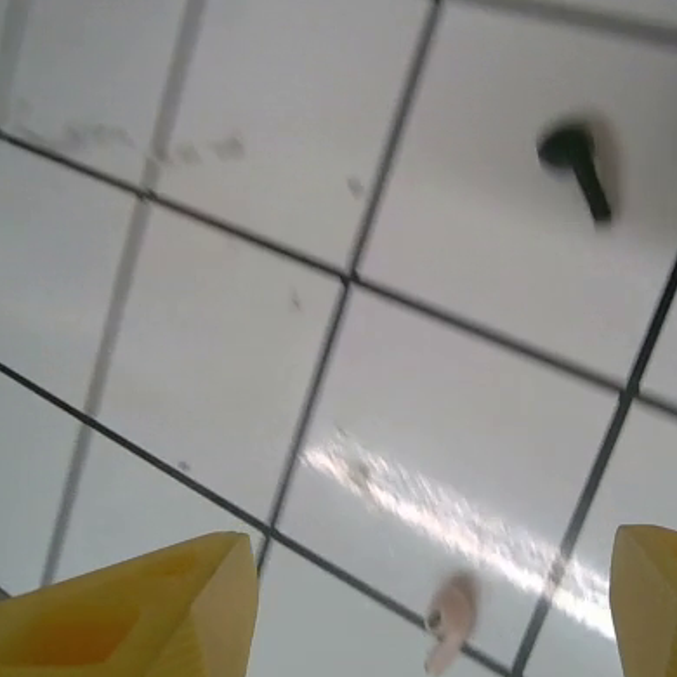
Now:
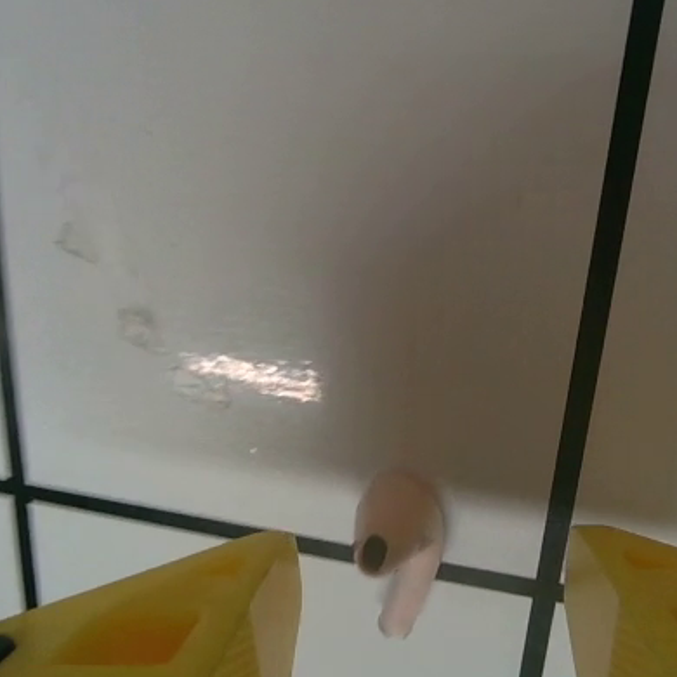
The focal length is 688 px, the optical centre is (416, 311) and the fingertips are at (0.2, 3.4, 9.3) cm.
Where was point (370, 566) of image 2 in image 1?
[431, 626]
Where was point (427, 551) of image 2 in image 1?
[461, 632]
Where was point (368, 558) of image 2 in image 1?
[432, 621]
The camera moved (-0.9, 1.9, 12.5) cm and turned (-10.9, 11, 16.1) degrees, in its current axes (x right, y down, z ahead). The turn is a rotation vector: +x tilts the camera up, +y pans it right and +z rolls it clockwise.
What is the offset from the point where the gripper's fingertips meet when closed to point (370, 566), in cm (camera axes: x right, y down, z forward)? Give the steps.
Same point in image 1: (431, 626)
Lens distortion: small
Without the rotation = (431, 626) rotated by (10.9, -11, -16.1) degrees = (367, 483)
Parallax in y = 483 - 566 = -83 px
Pixels from centre = 483 - 311 = 172 px
Depth = (focal length × move down - pixels from centre × move ahead) / parallax = (688 × 1.9 - 172 × 12.5) / (-83) = (1307.2 - 2150) / (-83) = -842.8 / (-83) = 10.2 cm
Right of the camera = (x - centre x) × depth / focal length = (370 - 416) × 10.2 / 688 = -0.7 cm
Down from the camera = (y - centre y) × depth / focal length = (566 - 311) × 10.2 / 688 = 3.8 cm
From the fingertips = (right, down, depth) - fingertips = (-0.7, 3.8, 10.2) - (0.2, 3.4, 9.3) = (-0.9, 0.4, 0.9) cm
Is that point where the fingertips would close? maybe
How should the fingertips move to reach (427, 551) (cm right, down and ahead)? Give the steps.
Same point in image 1: (461, 632)
Lens distortion: small
Without the rotation = (461, 632) rotated by (10.9, -11, -16.1) degrees = (395, 479)
Parallax in y = 479 - 551 = -72 px
Pixels from centre = 479 - 311 = 168 px
Depth = (focal length × move down - pixels from centre × move ahead) / parallax = (688 × 1.9 - 168 × 12.5) / (-72) = (1307.2 - 2100) / (-72) = -792.8 / (-72) = 11.0 cm
Right of the camera = (x - centre x) × depth / focal length = (427 - 416) × 11.0 / 688 = 0.2 cm
Down from the camera = (y - centre y) × depth / focal length = (551 - 311) × 11.0 / 688 = 3.8 cm
From the fingertips = (right, down, depth) - fingertips = (0.2, 3.8, 11.0) - (0.2, 3.4, 9.3) = (0.0, 0.4, 1.7) cm
Is that point where the fingertips would close? maybe
